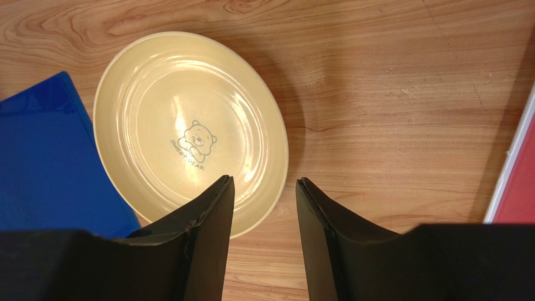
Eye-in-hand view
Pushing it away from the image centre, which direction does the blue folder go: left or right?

Left.

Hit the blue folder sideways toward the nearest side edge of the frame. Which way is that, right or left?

Left.

